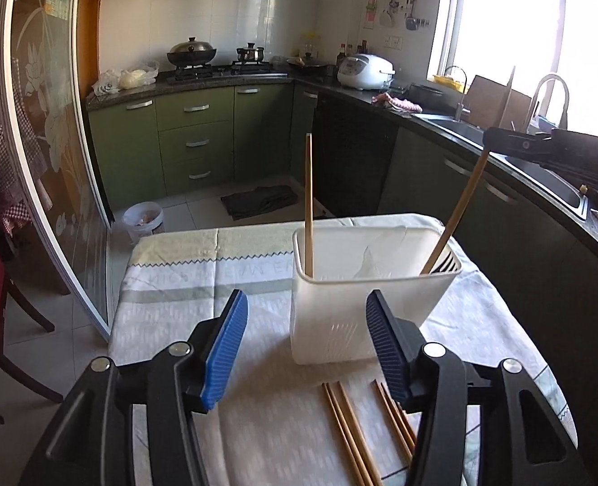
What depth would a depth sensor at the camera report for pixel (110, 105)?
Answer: About 110.0cm
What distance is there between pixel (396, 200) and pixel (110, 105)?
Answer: About 155.3cm
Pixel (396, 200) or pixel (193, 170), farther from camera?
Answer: Pixel (193, 170)
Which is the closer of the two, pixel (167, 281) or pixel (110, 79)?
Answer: Pixel (167, 281)
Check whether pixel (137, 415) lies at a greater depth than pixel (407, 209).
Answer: No
